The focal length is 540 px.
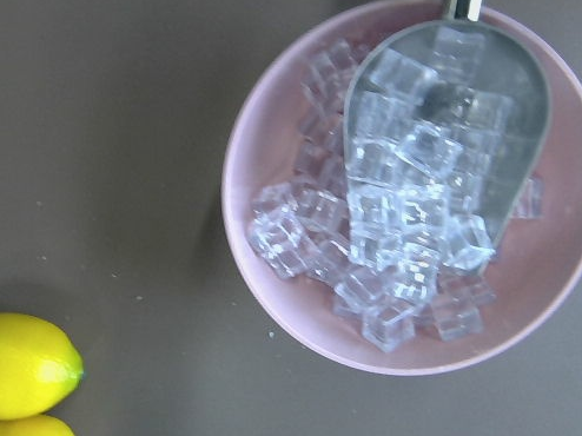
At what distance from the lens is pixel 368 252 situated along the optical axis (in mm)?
308

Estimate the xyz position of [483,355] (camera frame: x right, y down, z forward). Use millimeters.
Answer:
(105, 75, 305)

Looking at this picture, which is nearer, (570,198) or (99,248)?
(570,198)

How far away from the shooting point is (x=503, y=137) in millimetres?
294

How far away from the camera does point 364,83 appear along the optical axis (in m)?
0.29

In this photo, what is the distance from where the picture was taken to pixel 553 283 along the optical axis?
12.22 inches

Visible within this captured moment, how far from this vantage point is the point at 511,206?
294 millimetres

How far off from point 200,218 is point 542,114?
22.4 cm

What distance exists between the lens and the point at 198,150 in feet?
1.24

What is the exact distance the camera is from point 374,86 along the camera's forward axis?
290 mm

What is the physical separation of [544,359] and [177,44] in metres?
0.35

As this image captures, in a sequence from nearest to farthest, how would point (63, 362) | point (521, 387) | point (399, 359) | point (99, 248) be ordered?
1. point (399, 359)
2. point (63, 362)
3. point (99, 248)
4. point (521, 387)

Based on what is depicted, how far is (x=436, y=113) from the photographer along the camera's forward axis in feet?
0.98

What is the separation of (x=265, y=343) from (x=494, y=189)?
19.4 centimetres

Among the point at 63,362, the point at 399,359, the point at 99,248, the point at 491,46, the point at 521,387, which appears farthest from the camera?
the point at 521,387

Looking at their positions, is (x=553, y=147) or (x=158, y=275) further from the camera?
(x=158, y=275)

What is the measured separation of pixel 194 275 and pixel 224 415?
10.8cm

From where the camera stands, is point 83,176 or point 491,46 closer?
point 491,46

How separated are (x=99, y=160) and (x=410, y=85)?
0.712 feet

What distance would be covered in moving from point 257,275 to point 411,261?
0.09 meters

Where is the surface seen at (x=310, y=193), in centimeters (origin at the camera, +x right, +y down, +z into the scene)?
(1.2, -1.5, 33.1)

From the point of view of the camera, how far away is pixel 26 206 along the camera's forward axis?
378mm

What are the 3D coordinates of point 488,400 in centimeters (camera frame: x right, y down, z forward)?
(14.5, 13.4, 41.2)
